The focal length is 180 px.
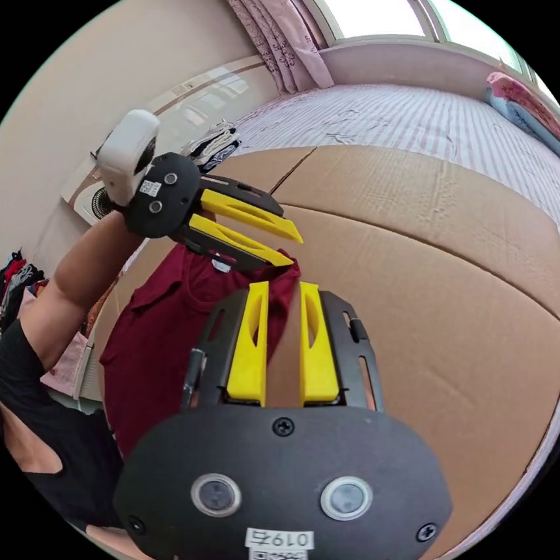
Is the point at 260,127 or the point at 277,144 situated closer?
the point at 277,144

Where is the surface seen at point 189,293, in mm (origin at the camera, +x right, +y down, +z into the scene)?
(-226, 32, 423)

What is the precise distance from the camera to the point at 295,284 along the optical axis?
318 millimetres

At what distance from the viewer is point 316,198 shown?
0.424m

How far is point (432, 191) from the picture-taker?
296 mm

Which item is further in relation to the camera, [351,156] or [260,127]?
[260,127]

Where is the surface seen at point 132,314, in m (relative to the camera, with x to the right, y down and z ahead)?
(-0.521, 0.117, 0.510)

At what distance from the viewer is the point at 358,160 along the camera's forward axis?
437mm

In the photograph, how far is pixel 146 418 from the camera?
11.58 inches

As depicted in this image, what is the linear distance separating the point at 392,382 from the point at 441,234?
10.83 inches

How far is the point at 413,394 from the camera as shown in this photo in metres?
0.172

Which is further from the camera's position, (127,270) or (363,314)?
(127,270)

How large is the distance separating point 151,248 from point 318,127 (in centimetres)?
105.3

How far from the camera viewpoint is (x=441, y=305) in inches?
8.16

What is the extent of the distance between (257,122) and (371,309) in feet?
5.897

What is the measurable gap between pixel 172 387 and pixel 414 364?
1.480 feet

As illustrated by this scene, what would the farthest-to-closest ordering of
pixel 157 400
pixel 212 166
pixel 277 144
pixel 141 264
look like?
1. pixel 212 166
2. pixel 277 144
3. pixel 141 264
4. pixel 157 400

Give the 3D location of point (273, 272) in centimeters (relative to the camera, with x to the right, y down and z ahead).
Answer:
(-1.1, -1.4, 33.3)

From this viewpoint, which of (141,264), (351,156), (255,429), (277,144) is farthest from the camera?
(277,144)

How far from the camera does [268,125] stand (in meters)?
1.110

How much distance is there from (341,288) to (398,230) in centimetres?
16.2

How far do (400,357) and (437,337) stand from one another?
0.064 m

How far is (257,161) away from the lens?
2.293ft
